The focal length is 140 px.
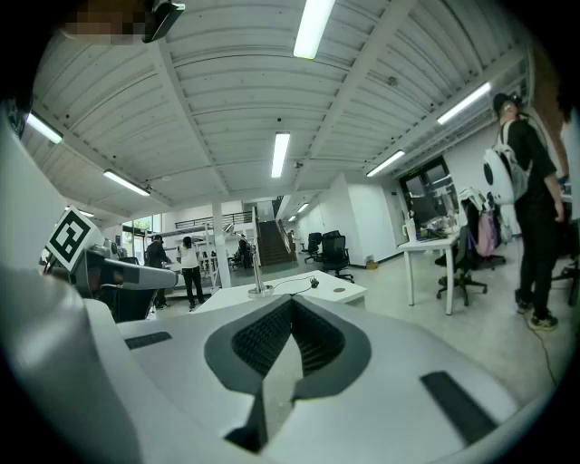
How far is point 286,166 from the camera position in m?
3.146

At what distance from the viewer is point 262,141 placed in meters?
2.195

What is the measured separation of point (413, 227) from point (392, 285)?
4.191 ft

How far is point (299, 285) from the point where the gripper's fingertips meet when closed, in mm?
740

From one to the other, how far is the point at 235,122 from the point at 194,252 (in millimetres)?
2586

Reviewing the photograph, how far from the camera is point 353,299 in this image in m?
0.500

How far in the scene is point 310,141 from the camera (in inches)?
93.86

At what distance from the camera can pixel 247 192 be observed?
393.6 cm

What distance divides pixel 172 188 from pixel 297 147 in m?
3.277

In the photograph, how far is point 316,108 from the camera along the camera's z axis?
1.610 metres

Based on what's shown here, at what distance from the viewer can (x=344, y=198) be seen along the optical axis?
3.798 meters

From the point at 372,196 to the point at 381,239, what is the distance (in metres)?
1.343

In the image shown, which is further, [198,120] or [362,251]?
[362,251]

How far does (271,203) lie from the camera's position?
16.823 ft

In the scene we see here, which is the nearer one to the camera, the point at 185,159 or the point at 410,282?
the point at 410,282

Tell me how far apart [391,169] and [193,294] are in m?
6.663

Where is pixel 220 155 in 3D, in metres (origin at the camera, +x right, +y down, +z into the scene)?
(-1.387, -1.436, 2.281)

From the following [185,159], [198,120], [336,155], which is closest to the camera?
[198,120]

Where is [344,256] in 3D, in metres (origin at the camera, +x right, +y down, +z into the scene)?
(1.197, 0.610, 2.940)

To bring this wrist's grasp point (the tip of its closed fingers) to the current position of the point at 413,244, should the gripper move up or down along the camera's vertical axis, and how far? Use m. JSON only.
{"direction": "down", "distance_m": 0.114}

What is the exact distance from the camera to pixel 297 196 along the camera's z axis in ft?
15.186

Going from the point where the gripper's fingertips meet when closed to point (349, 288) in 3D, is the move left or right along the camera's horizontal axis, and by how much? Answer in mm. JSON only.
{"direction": "right", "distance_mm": 274}

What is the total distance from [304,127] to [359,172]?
2614 mm

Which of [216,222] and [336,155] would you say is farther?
[216,222]

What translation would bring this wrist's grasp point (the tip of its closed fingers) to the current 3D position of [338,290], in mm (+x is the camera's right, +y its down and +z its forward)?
(226, 236, 485)

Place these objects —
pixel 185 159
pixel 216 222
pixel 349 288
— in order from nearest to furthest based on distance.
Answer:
pixel 349 288
pixel 185 159
pixel 216 222

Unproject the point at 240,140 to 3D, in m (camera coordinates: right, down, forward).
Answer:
(-0.887, -1.541, 2.023)
